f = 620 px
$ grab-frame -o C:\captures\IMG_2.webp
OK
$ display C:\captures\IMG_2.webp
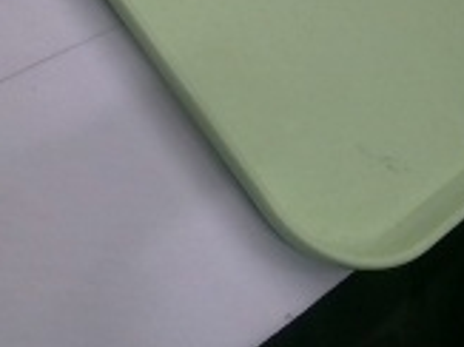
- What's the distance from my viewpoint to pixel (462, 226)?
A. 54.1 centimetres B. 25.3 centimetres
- B.
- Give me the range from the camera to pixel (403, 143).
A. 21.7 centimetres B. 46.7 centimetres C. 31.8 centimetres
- A.
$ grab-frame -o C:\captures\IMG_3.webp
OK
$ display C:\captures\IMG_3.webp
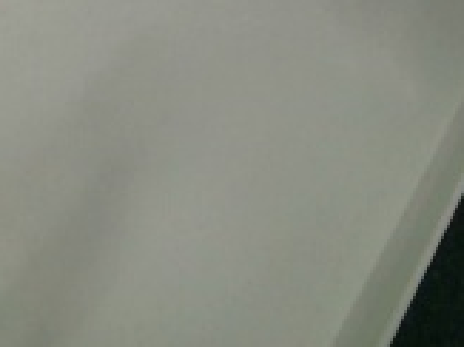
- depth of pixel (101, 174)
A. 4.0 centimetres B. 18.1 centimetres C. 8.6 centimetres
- B.
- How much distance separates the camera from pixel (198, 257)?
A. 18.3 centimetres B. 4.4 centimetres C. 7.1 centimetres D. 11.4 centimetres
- A.
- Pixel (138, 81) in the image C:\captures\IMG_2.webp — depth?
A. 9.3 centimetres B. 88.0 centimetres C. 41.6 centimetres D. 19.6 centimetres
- D.
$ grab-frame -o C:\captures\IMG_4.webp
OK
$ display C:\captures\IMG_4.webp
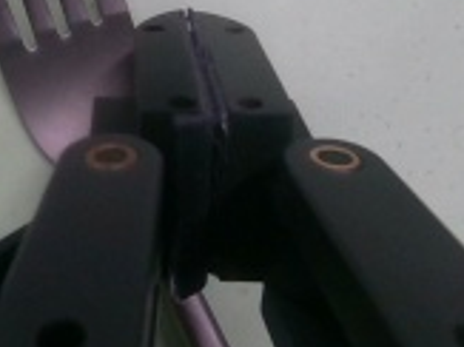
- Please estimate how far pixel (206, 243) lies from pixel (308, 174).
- 1.9 centimetres
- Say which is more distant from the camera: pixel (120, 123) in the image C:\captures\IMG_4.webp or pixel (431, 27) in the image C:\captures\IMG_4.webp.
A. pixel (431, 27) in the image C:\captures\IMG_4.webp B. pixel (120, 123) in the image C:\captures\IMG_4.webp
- A.
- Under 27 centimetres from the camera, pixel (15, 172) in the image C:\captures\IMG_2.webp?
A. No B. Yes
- B.
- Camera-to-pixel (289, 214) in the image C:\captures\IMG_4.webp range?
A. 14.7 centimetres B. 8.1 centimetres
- B.
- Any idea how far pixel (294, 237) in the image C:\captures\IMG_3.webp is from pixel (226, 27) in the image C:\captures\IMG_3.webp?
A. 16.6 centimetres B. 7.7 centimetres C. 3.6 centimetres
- B.
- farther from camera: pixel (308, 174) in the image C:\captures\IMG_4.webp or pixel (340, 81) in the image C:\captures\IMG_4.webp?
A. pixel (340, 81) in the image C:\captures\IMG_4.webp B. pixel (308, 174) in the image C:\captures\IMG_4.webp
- A.
